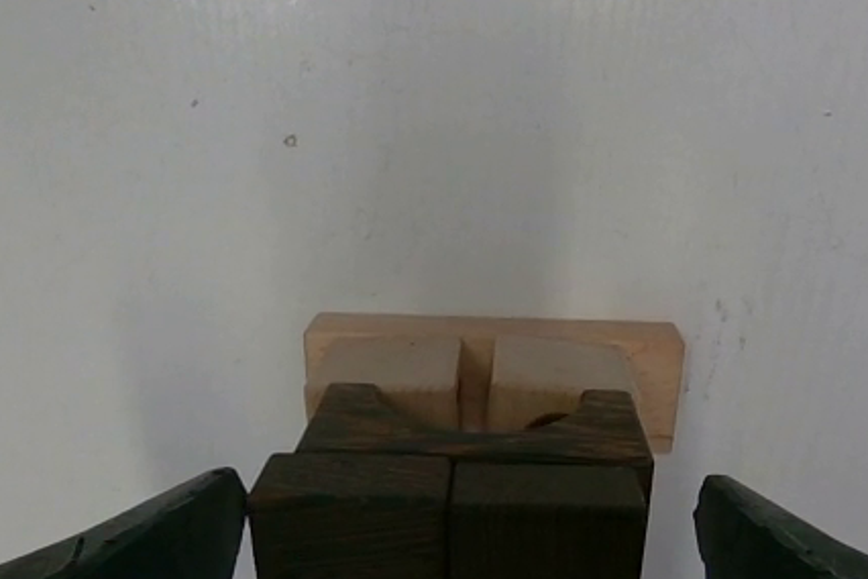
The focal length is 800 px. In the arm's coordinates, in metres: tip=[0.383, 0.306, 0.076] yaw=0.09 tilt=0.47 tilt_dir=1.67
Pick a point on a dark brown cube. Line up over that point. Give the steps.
Dark brown cube: pixel (349, 545)
Going straight down, the gripper lands at: (466, 488)
Gap right in the picture ≈ -0.015 m
Gap up in the picture ≈ 0.007 m (measured parallel to the ground, though from here the point appears below the landing spot)
Picture right, in the arm's axes = (cos(yaw), sin(yaw)) = (cos(0.09), sin(0.09)) = (0.996, 0.090)
Picture up, in the arm's axes = (-sin(yaw), cos(yaw)) = (-0.090, 0.996)
Move = gap right * picture right + gap up * picture up = -0.015 * (0.996, 0.090) + 0.007 * (-0.090, 0.996) = (-0.016, 0.006) m
Goal = tip + move = (0.383, 0.306) + (-0.016, 0.006) = (0.367, 0.312) m
Distance to move = sqrt((-0.016)^2 + 0.006^2) = 0.017 m
Lined up before the move (within 0.02 m)? 0.017 < 0.02, so yes
